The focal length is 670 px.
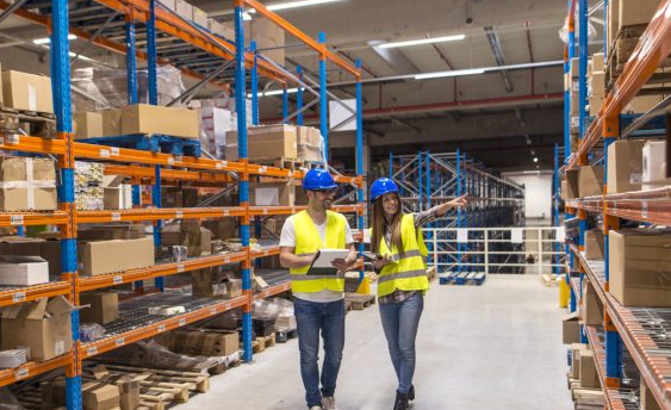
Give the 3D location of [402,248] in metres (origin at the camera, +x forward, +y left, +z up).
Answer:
(5.60, -0.54, -0.36)

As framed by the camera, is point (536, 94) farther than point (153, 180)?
Yes

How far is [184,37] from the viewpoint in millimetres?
8669

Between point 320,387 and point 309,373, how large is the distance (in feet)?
1.70

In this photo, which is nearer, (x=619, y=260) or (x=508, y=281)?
(x=619, y=260)

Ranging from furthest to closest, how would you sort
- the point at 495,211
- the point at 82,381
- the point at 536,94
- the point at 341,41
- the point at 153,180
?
the point at 495,211, the point at 536,94, the point at 341,41, the point at 153,180, the point at 82,381

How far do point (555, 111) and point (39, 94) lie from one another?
23.8m

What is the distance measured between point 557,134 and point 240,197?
21.5 m

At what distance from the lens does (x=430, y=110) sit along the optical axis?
22681mm

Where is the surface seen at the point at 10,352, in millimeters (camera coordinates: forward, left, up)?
(4383, 2240, -1013)

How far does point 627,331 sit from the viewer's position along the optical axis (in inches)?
106

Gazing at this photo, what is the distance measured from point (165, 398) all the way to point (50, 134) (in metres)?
2.63

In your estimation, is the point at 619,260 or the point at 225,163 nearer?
the point at 619,260

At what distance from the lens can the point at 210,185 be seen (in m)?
12.2

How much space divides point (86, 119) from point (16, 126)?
1806mm

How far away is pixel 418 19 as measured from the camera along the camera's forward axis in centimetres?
1347

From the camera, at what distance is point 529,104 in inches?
890

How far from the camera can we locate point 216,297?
7668mm

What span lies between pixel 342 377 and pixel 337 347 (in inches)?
66.0

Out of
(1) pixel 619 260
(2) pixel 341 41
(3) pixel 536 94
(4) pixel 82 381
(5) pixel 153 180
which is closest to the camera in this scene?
(1) pixel 619 260

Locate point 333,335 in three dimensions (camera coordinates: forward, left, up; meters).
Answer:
(5.64, 0.03, -1.10)

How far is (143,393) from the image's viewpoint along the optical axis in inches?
236

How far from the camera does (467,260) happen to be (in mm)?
22400
